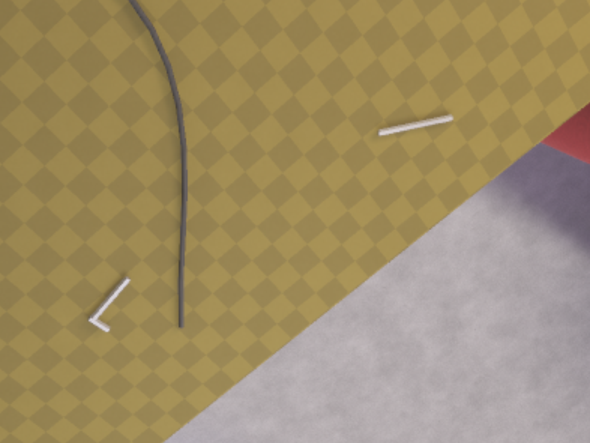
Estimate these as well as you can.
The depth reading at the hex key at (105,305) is 41 cm.
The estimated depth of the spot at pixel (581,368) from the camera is 161 cm.
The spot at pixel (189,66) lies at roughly 38 cm from the camera.
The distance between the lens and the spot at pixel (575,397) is 164 cm.
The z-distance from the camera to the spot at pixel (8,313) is 40 cm.
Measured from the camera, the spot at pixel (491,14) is 42 cm away.
